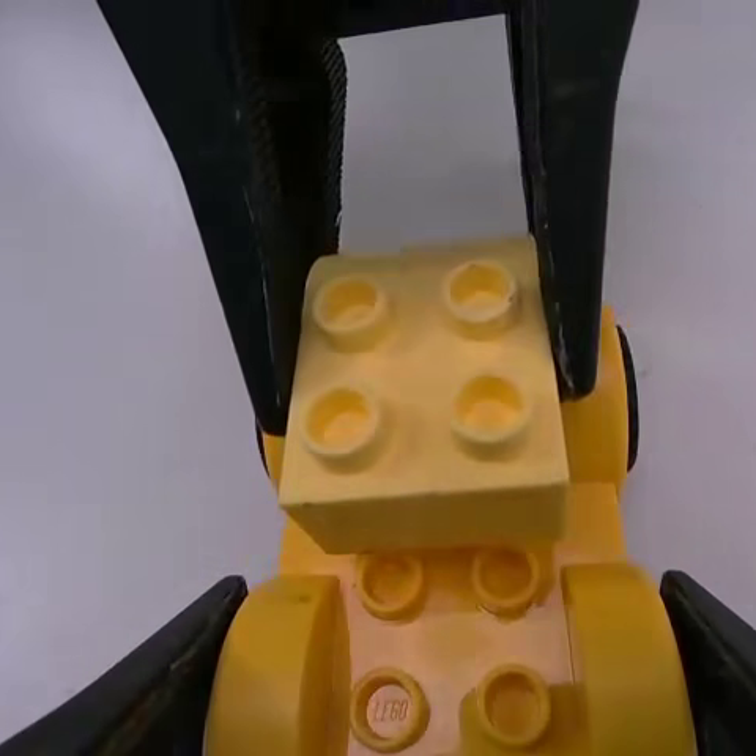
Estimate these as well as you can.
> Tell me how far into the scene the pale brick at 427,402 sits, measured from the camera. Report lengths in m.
Approximately 0.076 meters.
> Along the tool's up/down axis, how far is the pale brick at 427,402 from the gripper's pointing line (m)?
Up: 0.038 meters.
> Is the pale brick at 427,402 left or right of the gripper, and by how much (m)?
Left: 0.004 meters.
